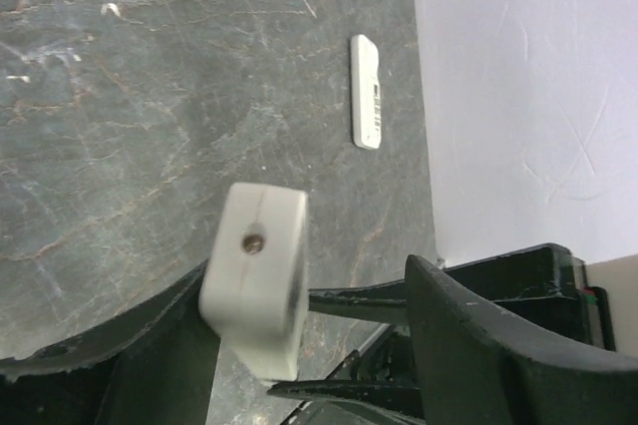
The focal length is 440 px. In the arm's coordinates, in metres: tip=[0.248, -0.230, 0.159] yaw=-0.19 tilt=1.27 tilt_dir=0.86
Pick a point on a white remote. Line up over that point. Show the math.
White remote: at (365, 53)
Spot straight below the gripper: (74, 264)
Gap right in the picture ≈ 0.319 m
Gap up in the picture ≈ 0.238 m
Picture right, in the arm's axes = (cos(yaw), sin(yaw)) = (cos(-0.19), sin(-0.19)) = (0.982, -0.189)
Picture up, in the arm's axes = (-sin(yaw), cos(yaw)) = (0.189, 0.982)
Move = gap right * picture right + gap up * picture up = 0.319 * (0.982, -0.189) + 0.238 * (0.189, 0.982) = (0.358, 0.173) m
New position = tip + move = (0.248, -0.230) + (0.358, 0.173) = (0.606, -0.057) m
Distance to move = sqrt(0.358^2 + 0.173^2) = 0.398 m
Lined up already (within 0.02 m)? 0.398 >= 0.02, so no
